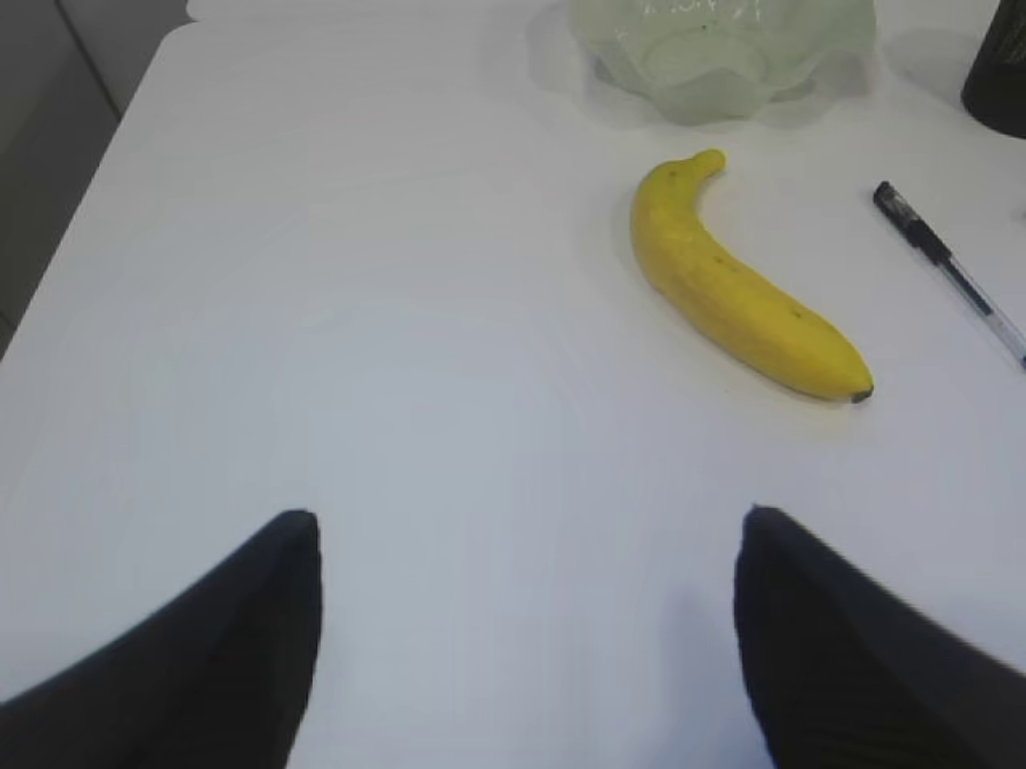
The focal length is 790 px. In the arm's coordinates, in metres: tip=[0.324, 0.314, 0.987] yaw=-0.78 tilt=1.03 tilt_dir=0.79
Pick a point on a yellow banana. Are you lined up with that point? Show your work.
Yellow banana: pixel (741, 287)
Where the gripper would land if lowered straight down: below the image
Error right in the image: about 0.113 m
Error up in the image: about 0.236 m
Image right, in the arm's axes = (cos(yaw), sin(yaw)) = (cos(-0.78), sin(-0.78)) = (0.711, -0.703)
Image up, in the arm's axes = (-sin(yaw), cos(yaw)) = (0.703, 0.711)
Move = error right * image right + error up * image up = 0.113 * (0.711, -0.703) + 0.236 * (0.703, 0.711) = (0.246, 0.088) m
Goal = tip + move = (0.324, 0.314) + (0.246, 0.088) = (0.570, 0.402) m
Distance to move = sqrt(0.246^2 + 0.088^2) = 0.261 m
Lined up (within 0.02 m)? 0.261 >= 0.02, so no
